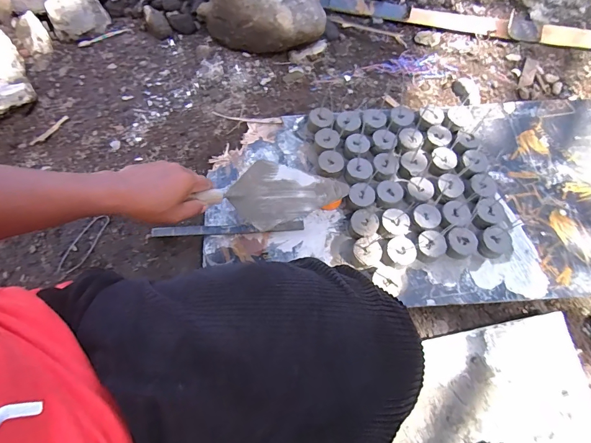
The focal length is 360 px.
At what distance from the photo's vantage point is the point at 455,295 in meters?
0.66

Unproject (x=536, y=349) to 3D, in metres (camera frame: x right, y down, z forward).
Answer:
(0.423, 0.225, 0.633)

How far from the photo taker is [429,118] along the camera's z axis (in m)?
0.78

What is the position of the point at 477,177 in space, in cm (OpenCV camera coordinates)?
(36.3, -8.9, 72.1)

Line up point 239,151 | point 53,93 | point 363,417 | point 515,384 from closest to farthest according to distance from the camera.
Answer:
point 363,417 → point 515,384 → point 239,151 → point 53,93

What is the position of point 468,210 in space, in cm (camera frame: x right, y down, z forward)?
(32.7, -2.1, 68.3)

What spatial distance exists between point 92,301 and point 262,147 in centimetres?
50.6

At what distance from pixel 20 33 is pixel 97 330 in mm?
997

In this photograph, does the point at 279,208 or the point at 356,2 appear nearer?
the point at 279,208

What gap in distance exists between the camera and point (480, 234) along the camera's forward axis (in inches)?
27.27

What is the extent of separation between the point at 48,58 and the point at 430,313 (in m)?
1.10

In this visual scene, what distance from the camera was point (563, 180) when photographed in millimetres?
751

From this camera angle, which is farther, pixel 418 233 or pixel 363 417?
pixel 418 233

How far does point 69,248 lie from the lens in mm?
692

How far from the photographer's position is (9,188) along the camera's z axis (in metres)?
0.39

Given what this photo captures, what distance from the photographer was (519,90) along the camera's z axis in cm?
86.4

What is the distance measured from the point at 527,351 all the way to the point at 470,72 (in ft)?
2.16

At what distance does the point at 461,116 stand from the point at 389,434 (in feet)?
2.44

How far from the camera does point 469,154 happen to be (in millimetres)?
741

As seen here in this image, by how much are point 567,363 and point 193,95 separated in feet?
3.13

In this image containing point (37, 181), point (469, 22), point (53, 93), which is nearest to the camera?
point (37, 181)

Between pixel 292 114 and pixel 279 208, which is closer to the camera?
pixel 279 208

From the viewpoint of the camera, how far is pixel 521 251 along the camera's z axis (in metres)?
0.69
